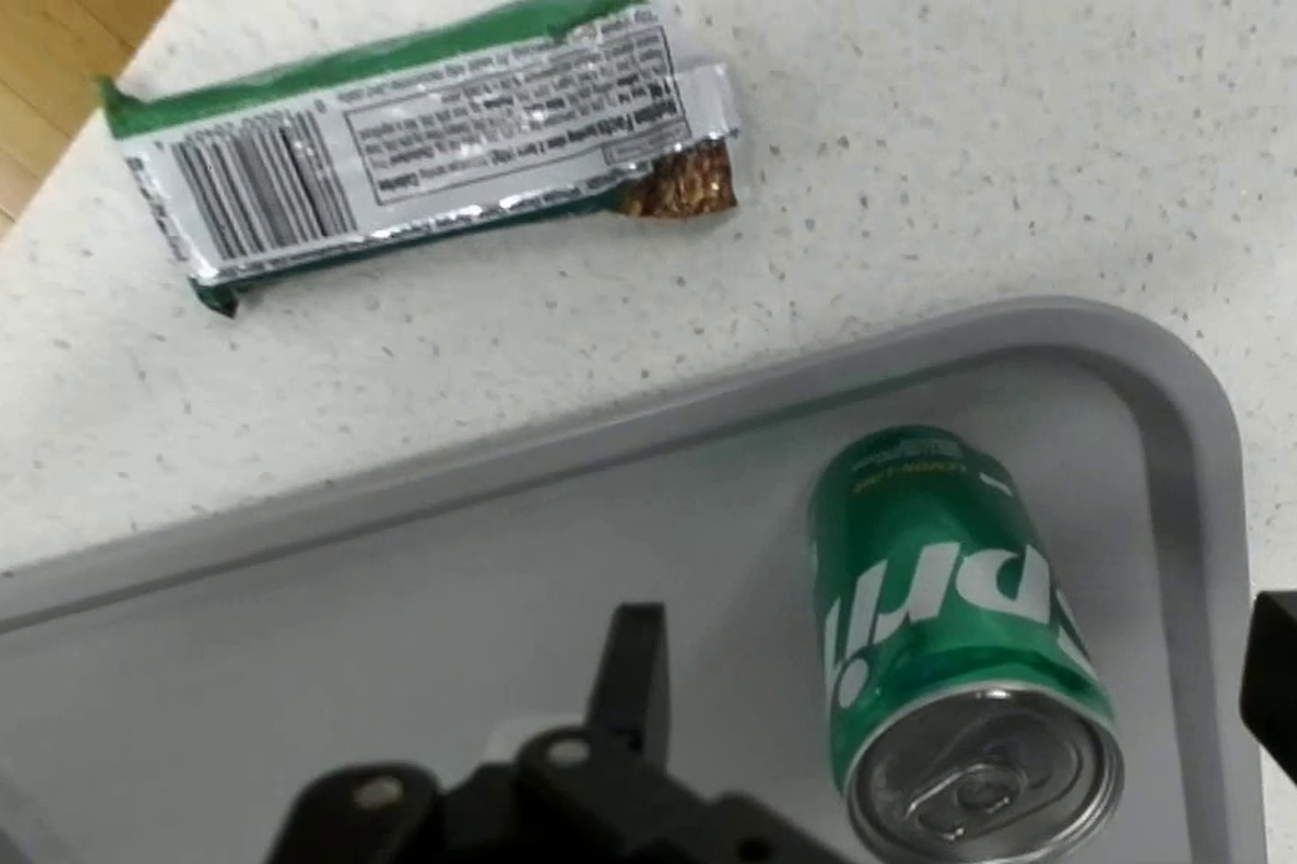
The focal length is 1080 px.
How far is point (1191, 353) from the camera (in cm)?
25.9
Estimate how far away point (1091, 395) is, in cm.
28.1
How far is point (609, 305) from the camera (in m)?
0.268
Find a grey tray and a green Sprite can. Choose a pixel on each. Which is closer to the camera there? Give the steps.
Grey tray: pixel (437, 590), depth ≈ 30.8 cm
Green Sprite can: pixel (945, 650), depth ≈ 20.3 cm
Comparison: 20.3 < 30.8
Closer to the camera: green Sprite can
